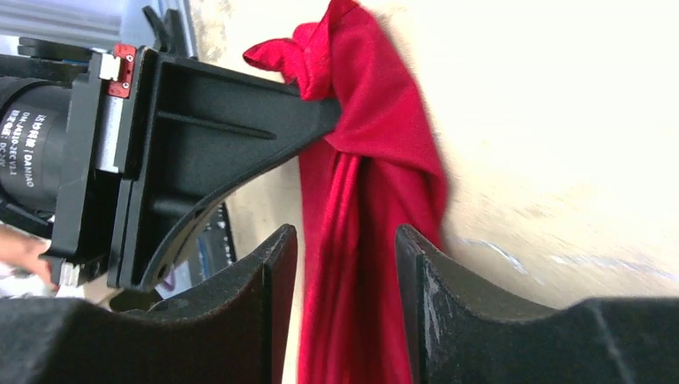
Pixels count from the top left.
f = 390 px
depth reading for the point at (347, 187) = 0.166 m
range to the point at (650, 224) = 0.098 m
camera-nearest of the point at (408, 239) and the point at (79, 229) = the point at (408, 239)
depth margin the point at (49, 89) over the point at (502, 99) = 0.037 m
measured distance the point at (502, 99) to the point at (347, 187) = 0.071 m
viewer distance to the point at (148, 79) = 0.150 m
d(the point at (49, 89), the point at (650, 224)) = 0.224 m
